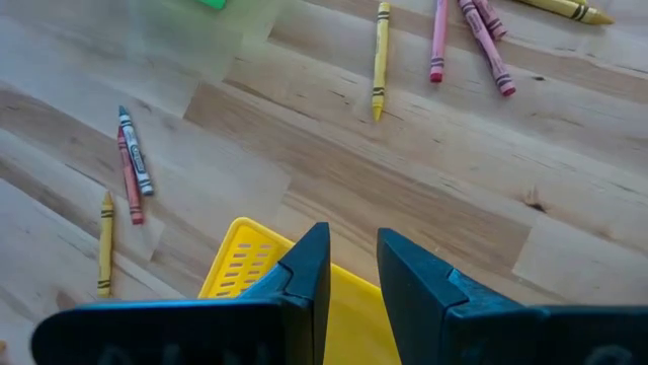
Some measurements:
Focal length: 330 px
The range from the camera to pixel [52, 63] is 0.335 m.
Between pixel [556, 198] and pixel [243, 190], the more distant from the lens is pixel [243, 190].
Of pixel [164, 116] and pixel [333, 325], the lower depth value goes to pixel [333, 325].
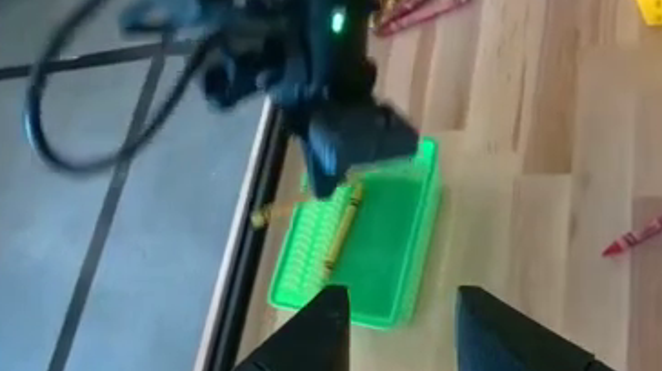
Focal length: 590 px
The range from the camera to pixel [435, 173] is 0.464 m.
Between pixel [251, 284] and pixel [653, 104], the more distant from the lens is pixel [251, 284].
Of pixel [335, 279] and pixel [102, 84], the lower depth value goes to pixel [335, 279].
